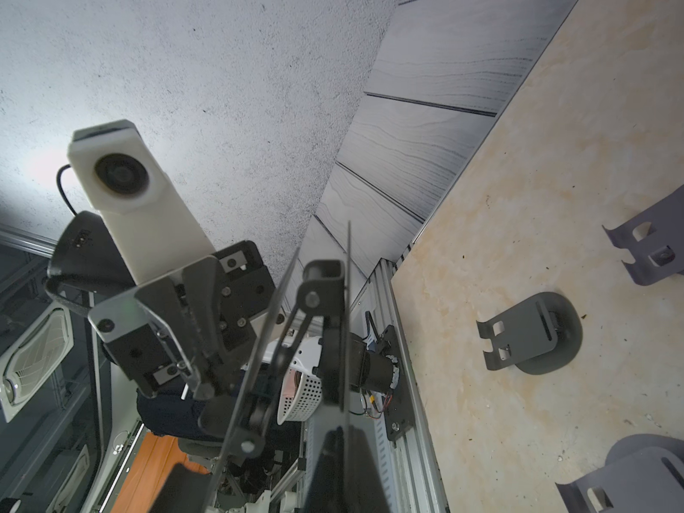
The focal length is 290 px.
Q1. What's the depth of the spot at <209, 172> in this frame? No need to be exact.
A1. 24 in.

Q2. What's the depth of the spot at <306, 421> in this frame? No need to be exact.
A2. 34 in.

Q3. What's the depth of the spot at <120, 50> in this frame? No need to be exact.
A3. 19 in.

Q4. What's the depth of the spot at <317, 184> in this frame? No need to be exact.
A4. 24 in.

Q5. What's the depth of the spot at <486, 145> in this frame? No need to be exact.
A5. 19 in.

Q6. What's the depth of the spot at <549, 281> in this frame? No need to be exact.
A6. 12 in.

